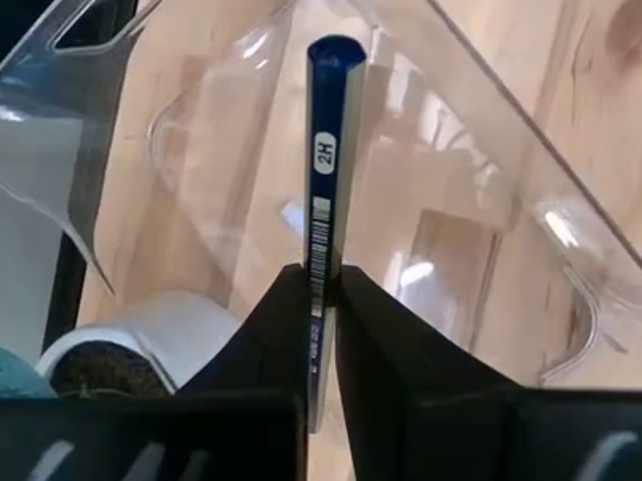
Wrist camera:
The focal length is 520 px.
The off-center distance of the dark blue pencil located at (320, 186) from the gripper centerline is 4 mm to the left.
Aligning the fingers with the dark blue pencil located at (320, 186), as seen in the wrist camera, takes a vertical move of 29 mm up.
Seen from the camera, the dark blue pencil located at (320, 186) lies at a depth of 82 mm.
